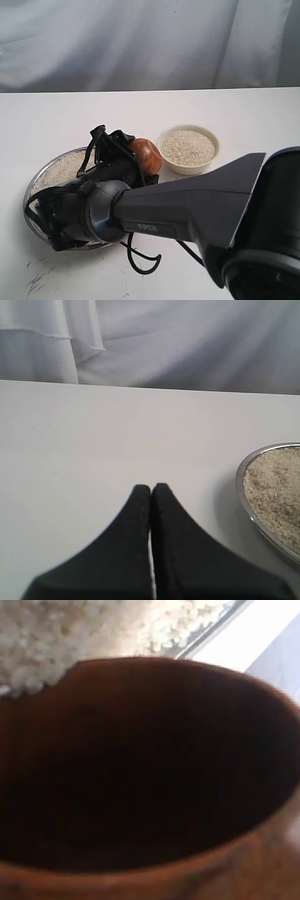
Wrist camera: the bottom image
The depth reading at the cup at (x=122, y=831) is 12.9 centimetres.
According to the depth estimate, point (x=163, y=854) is 12.9 centimetres from the camera.
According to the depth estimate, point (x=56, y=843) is 12.2 centimetres from the camera.
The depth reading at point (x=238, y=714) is 10.9 centimetres.
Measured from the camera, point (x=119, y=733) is 11.9 centimetres away.
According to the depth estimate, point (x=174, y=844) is 12.9 centimetres from the camera.
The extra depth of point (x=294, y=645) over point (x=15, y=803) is 53.6 centimetres.
